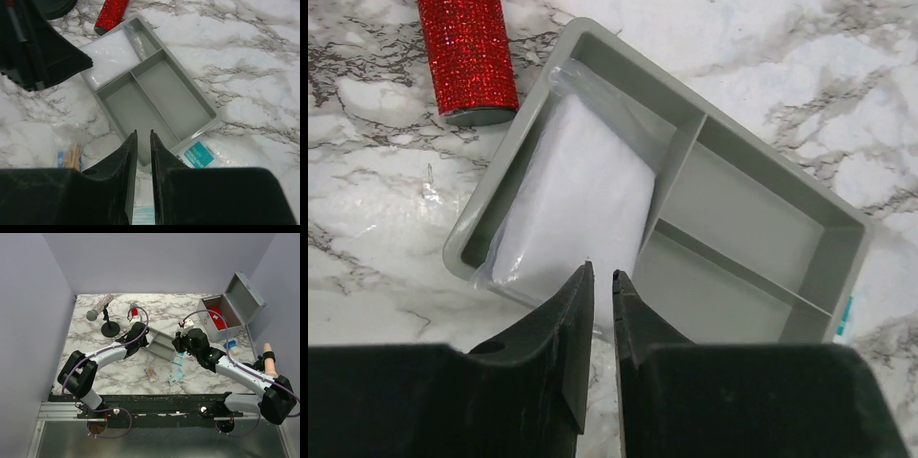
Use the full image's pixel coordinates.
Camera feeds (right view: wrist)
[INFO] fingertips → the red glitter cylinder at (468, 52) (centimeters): 12.2
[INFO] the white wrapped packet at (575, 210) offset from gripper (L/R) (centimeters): left 1.3
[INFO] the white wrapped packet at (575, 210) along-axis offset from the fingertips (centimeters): 4.3
